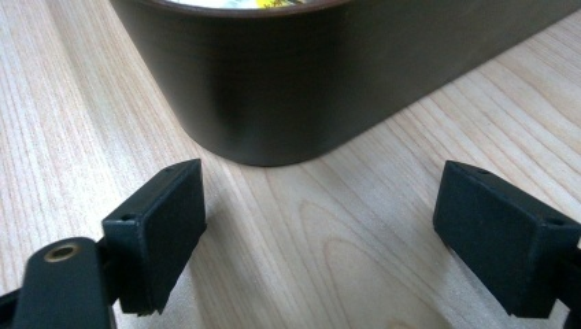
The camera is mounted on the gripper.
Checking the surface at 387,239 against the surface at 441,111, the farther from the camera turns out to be the surface at 441,111.
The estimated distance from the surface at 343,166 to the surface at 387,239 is 0.03 m.
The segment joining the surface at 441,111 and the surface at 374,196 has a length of 0.05 m.
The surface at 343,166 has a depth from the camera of 0.11 m.
